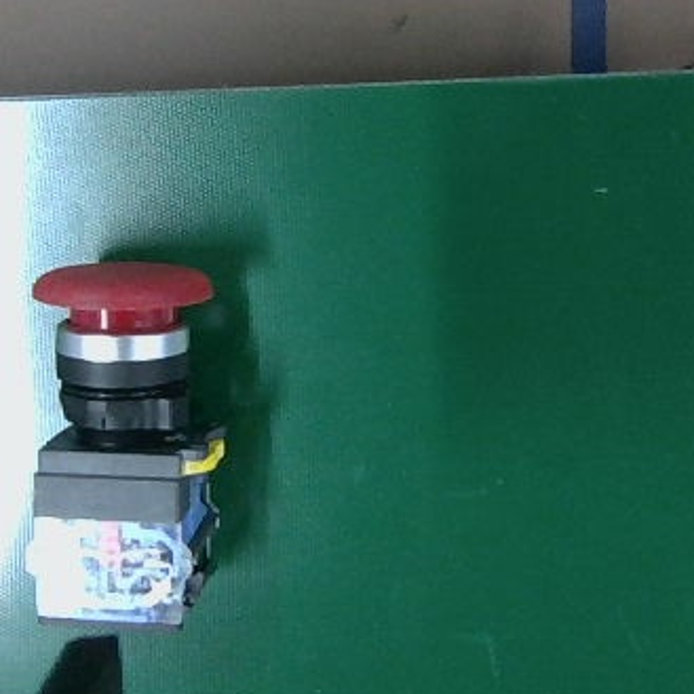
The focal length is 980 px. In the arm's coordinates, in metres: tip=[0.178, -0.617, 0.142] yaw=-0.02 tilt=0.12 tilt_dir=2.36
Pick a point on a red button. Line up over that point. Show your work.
Red button: at (110, 296)
Where the gripper would land: (419, 532)
Error right in the image ≈ -0.065 m
Error up in the image ≈ 0.059 m
Image right, in the arm's axes = (cos(yaw), sin(yaw)) = (cos(-0.02), sin(-0.02)) = (1.000, -0.020)
Image up, in the arm's axes = (-sin(yaw), cos(yaw)) = (0.020, 1.000)
Move = error right × image right + error up × image up = -0.065 × (1.000, -0.020) + 0.059 × (0.020, 1.000) = (-0.064, 0.060) m
New position = tip + move = (0.178, -0.617) + (-0.064, 0.060) = (0.114, -0.557) m
Distance to move = √((-0.064)² + 0.060²) = 0.088 m
Lined up before moving (within 0.02 m)? 0.088 ≥ 0.02, so no
